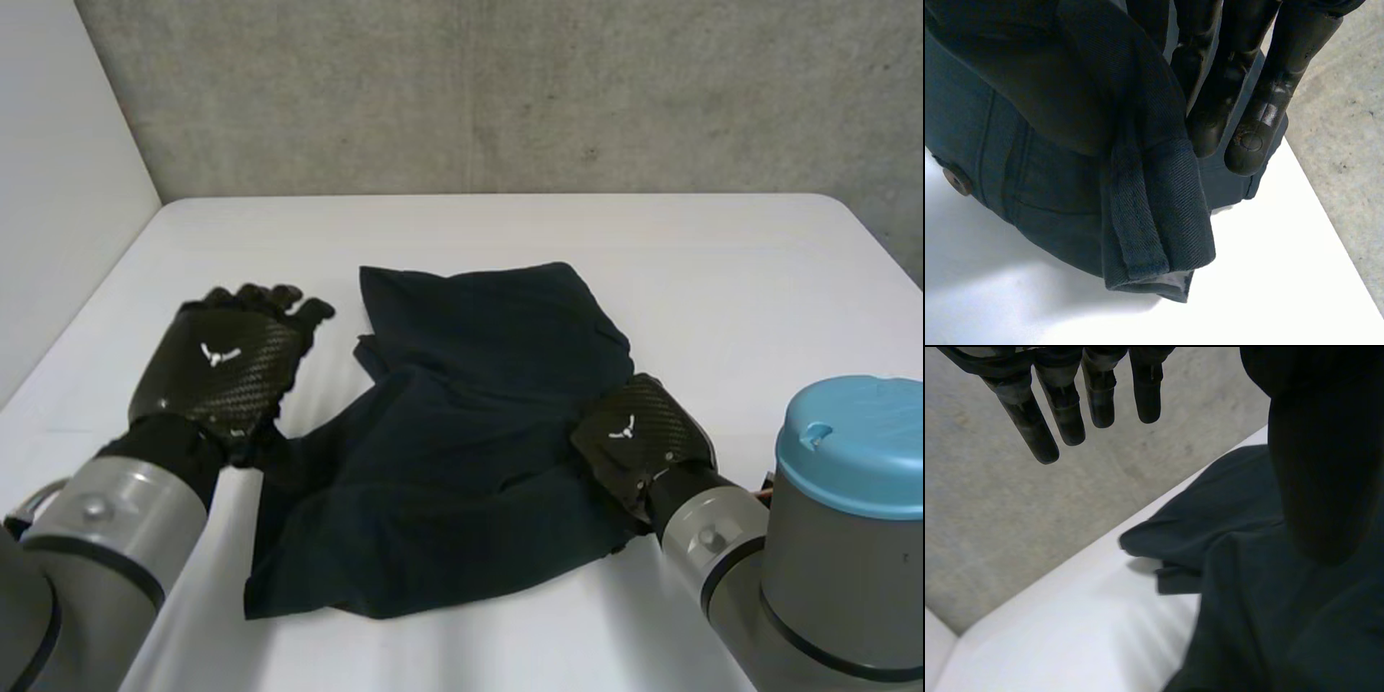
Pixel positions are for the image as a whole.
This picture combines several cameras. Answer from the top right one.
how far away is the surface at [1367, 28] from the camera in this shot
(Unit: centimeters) 57.8 centimeters
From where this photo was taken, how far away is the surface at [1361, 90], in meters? 0.593 meters
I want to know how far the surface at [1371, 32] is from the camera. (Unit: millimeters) 575 millimeters
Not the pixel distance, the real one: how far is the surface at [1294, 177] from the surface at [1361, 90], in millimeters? 219 millimeters
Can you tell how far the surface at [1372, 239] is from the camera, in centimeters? 60.5 centimeters
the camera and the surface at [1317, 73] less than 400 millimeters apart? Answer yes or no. no
